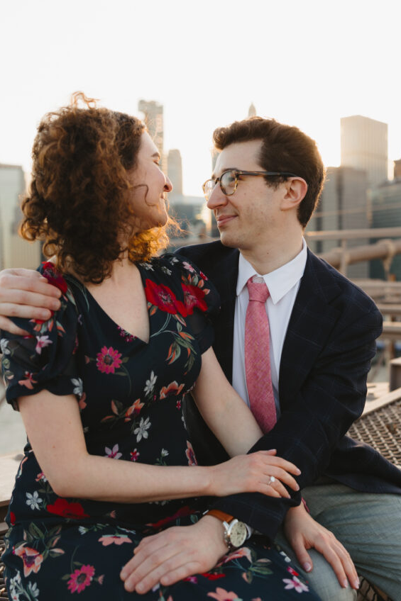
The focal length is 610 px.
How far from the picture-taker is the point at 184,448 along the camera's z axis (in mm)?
1584

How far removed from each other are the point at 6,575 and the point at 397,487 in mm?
1152

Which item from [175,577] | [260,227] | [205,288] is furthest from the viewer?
[260,227]

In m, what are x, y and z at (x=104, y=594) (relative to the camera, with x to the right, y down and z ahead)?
(-0.19, 0.57, 1.19)

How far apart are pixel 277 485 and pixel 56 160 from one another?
95 centimetres

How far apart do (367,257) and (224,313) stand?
821 cm

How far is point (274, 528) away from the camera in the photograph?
4.75ft

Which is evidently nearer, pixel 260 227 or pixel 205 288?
pixel 205 288

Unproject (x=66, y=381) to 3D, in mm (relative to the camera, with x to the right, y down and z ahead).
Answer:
(-282, 170, 1279)

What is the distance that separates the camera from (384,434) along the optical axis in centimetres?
280

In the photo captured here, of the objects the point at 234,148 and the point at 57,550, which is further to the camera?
the point at 234,148

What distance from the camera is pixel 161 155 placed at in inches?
65.6

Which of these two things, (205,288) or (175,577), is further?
(205,288)

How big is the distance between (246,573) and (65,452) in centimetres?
45

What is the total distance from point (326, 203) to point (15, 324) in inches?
2914

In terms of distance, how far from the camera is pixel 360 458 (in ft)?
6.09

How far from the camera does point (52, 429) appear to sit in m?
1.27

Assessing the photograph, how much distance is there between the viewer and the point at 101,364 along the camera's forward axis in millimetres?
1372

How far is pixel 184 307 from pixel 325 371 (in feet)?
1.58

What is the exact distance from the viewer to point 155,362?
1.46m

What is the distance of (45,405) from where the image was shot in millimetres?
1266

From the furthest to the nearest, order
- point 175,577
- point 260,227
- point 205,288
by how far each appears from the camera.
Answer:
1. point 260,227
2. point 205,288
3. point 175,577

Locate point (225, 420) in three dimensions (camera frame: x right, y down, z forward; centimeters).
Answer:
(7, 35, 176)
